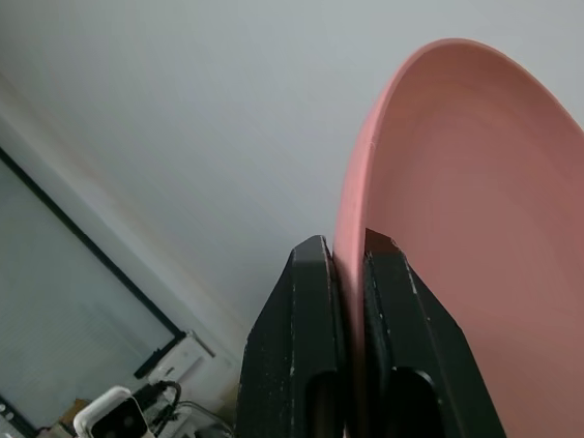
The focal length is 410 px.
> I'd like the distance from the camera to the point at (365, 331). Measure in meters. Leave out the unit.
0.070
> I'd like the distance from the camera to the point at (375, 307). Measure in meters. Leave out the unit.
0.068
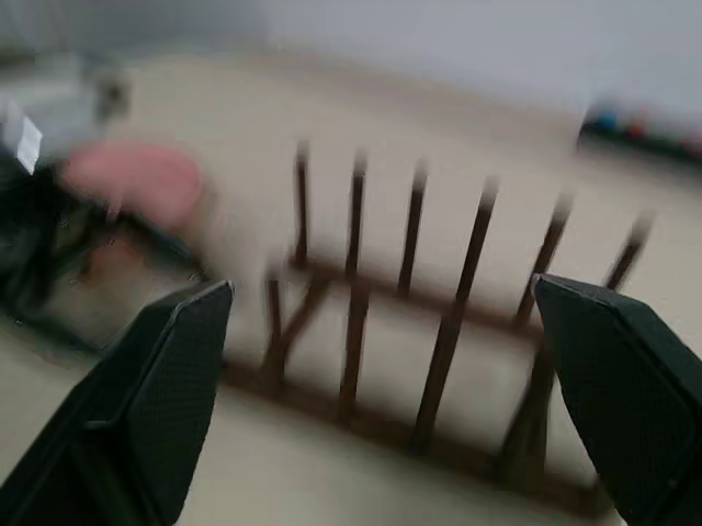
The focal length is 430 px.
> I'd like the distance from the camera to the point at (534, 493). Measure in meters. Leave out the unit.
0.194
> I'd like the distance from the camera to the point at (333, 312). Measure in meters. Leave out the unit.
0.292
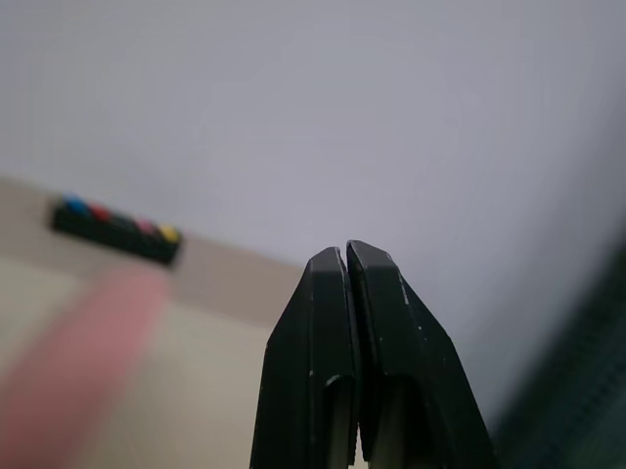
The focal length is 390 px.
> I'd like the distance from the camera to the point at (401, 292). Measure in meters. Leave out the unit.
0.071
> I'd like the distance from the camera to the point at (351, 424). Measure in meters. Leave out the unit.
0.063
